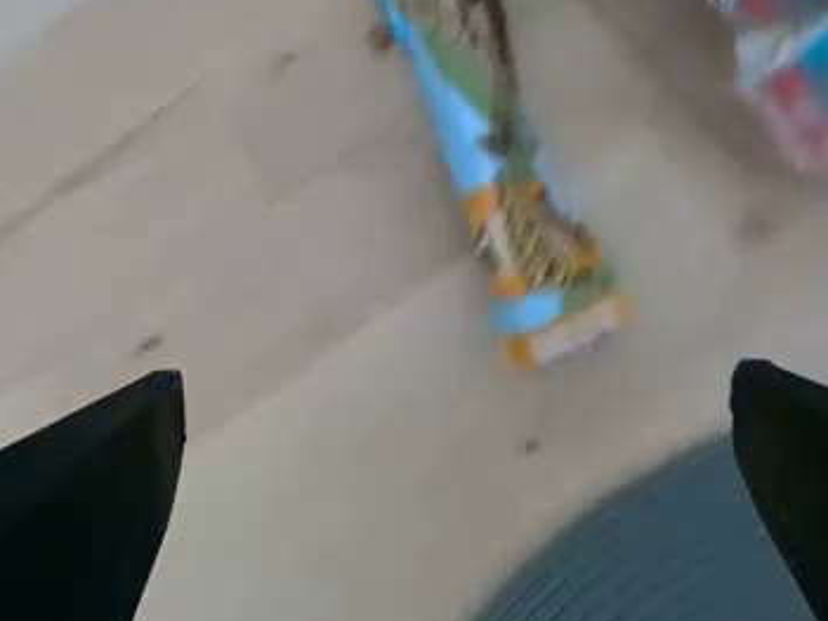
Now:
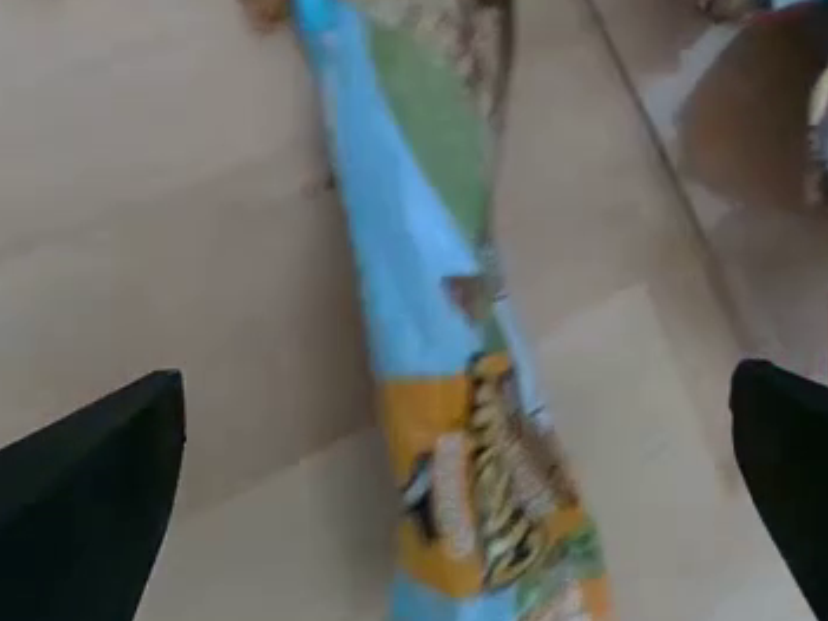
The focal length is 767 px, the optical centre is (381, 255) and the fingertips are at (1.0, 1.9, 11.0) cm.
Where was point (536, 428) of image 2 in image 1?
[568, 220]
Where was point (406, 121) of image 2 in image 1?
[447, 71]
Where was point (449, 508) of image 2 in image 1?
[499, 250]
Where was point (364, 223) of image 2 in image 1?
[438, 125]
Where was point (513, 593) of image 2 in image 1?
[556, 299]
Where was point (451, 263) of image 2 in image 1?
[477, 128]
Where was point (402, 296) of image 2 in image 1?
[458, 151]
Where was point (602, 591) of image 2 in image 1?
[627, 304]
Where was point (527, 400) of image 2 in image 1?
[558, 204]
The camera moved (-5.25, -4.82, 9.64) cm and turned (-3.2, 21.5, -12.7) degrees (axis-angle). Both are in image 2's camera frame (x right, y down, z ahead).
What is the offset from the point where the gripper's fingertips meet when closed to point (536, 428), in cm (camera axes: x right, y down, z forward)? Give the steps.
Match in image 1: (568, 220)
Lens distortion: small
Without the rotation = (568, 220) rotated by (3.2, -21.5, 12.7) degrees = (286, 187)
Disparity in x = 286 - 536 = -250 px
Pixels from centre = 286 - 381 = -95 px
Depth = (focal length * move right - pixels from centre * move ahead) / disparity = (767 * (-5.25) - (-95) * 9.64) / (-250) = (-4026.75 - (-915.8)) / (-250) = -3110.95 / (-250) = 12.4 cm
Right of the camera = (x - centre x) * depth / focal length = (536 - 381) * 12.4 / 767 = 2.5 cm
Down from the camera = (y - centre y) * depth / focal length = (428 - 255) * 12.4 / 767 = 2.8 cm
From the fingertips = (right, down, depth) - fingertips = (2.5, 2.8, 12.4) - (1.0, 1.9, 11.0) = (1.5, 0.9, 1.4) cm
If I closed now, would that point be between the fingertips? maybe
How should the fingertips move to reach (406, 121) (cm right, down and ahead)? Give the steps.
Match in image 1: (447, 71)
Lens distortion: small
Without the rotation = (447, 71) rotated by (3.2, -21.5, 12.7) degrees = (201, 6)
Disparity in x = 201 - 406 = -205 px
Pixels from centre = 201 - 381 = -180 px
Depth = (focal length * move right - pixels from centre * move ahead) / disparity = (767 * (-5.25) - (-180) * 9.64) / (-205) = (-4026.75 - (-1735.2)) / (-205) = -2291.55 / (-205) = 11.2 cm
Right of the camera = (x - centre x) * depth / focal length = (406 - 381) * 11.2 / 767 = 0.4 cm
Down from the camera = (y - centre y) * depth / focal length = (121 - 255) * 11.2 / 767 = -2.0 cm
From the fingertips = (right, down, depth) - fingertips = (0.4, -2.0, 11.2) - (1.0, 1.9, 11.0) = (-0.6, -3.9, 0.2) cm
If I closed now, would that point be between the fingertips? no
